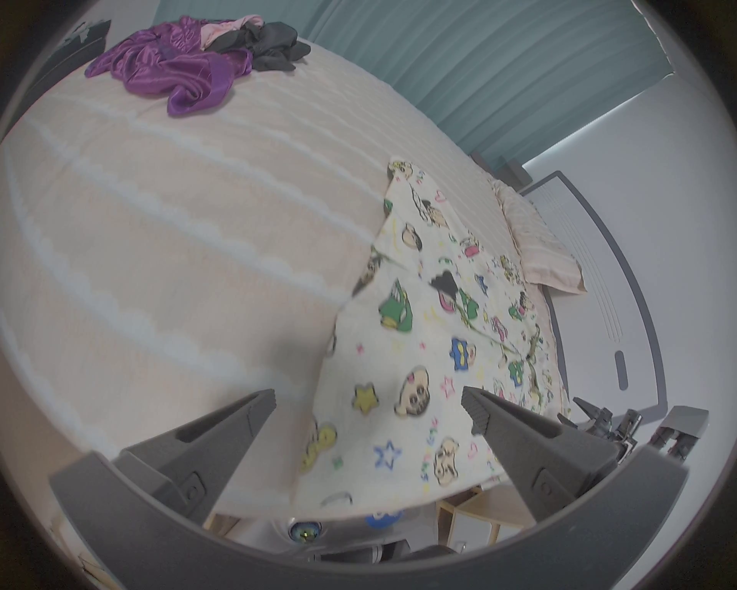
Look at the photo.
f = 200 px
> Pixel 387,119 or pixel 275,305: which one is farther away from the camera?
pixel 387,119
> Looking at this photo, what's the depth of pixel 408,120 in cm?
52.5 cm
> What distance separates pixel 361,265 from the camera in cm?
17.9 cm
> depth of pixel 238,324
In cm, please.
10.7 cm
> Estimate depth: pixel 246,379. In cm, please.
9.9 cm
